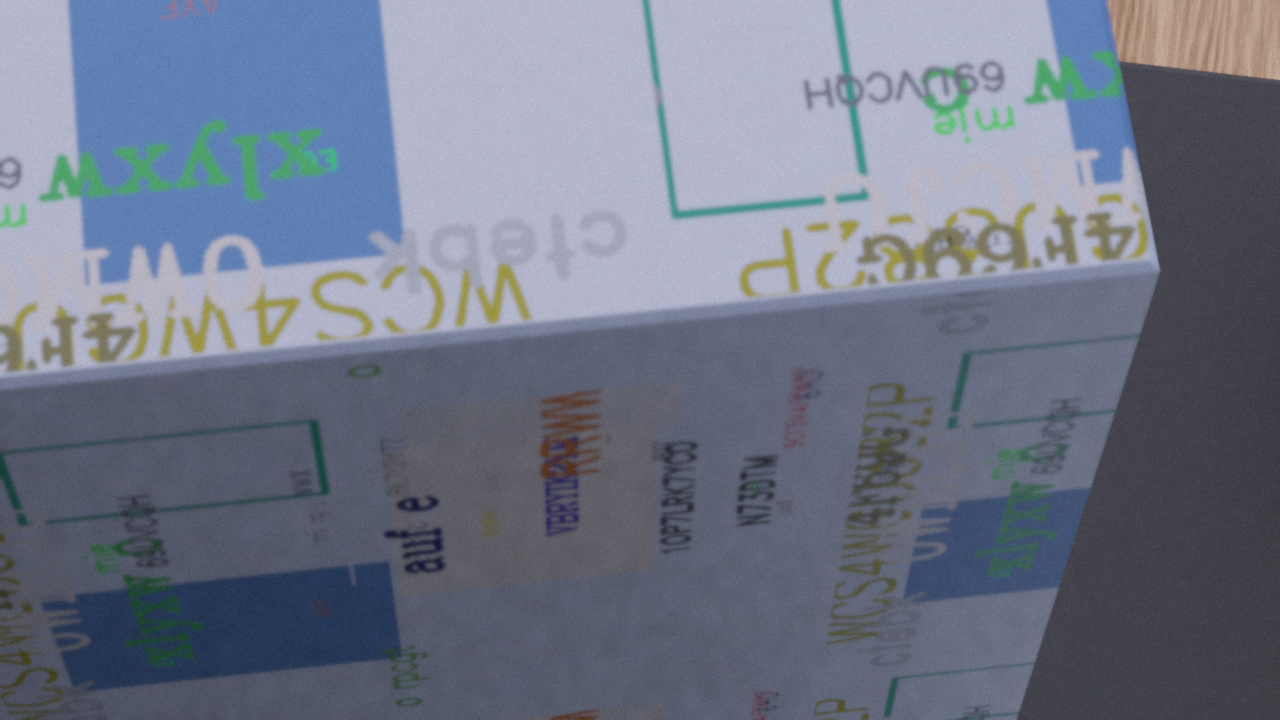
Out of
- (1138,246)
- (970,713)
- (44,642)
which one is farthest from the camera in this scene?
(970,713)

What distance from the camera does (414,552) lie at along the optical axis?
0.341 m

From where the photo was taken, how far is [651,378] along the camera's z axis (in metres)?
0.312

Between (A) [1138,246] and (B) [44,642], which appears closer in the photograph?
(A) [1138,246]

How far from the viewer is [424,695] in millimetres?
377

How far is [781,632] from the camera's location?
37.3cm

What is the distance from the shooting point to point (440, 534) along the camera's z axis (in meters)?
0.338

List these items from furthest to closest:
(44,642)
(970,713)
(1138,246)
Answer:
(970,713) > (44,642) > (1138,246)

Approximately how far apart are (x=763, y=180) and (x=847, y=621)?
78 millimetres

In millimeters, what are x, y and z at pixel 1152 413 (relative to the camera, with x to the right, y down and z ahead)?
(74, 8, 541)

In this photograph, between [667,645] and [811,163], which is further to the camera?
[667,645]

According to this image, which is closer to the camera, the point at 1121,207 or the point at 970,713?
the point at 1121,207

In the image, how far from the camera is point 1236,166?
0.558 meters

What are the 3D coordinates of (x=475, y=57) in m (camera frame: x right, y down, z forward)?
(-0.014, -0.025, 0.311)

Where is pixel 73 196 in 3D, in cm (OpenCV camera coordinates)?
(-4.6, -1.3, 30.5)

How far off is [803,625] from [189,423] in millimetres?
85

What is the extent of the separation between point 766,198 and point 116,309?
2.12 inches

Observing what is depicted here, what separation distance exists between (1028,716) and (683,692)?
14.5cm

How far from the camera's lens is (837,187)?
30.6cm

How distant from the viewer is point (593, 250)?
30.4 centimetres

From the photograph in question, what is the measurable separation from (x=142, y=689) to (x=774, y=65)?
99 millimetres

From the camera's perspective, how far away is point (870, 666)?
38.5 centimetres

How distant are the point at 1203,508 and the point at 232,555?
0.230 metres
